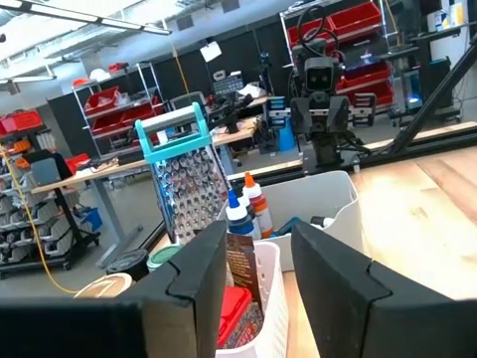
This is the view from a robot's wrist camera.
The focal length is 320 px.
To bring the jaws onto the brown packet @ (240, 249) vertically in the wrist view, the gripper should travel 0.10 m down.
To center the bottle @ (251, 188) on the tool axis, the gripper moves 0.02 m right and 0.13 m down.
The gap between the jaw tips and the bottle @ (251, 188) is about 0.40 m.
